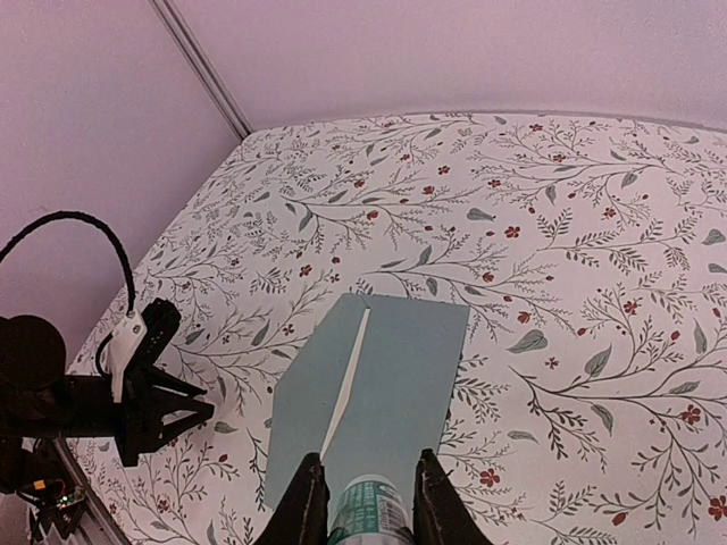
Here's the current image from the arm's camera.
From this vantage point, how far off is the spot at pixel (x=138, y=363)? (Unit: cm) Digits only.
28.1
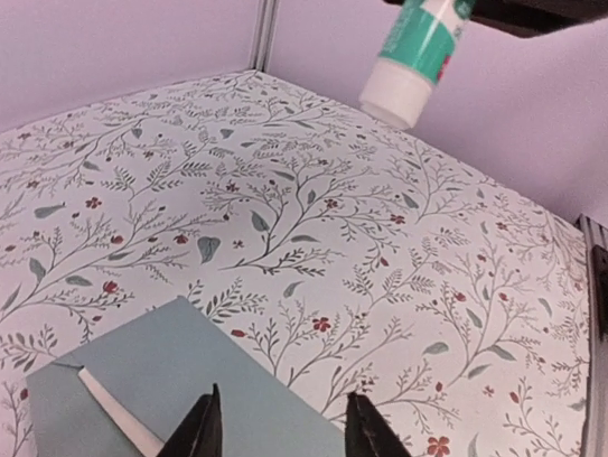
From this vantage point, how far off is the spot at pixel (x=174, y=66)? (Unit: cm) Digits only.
61.5
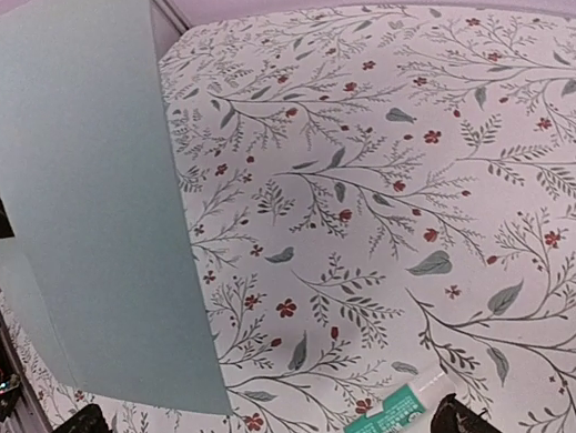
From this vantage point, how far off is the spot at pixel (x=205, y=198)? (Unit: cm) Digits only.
41.8
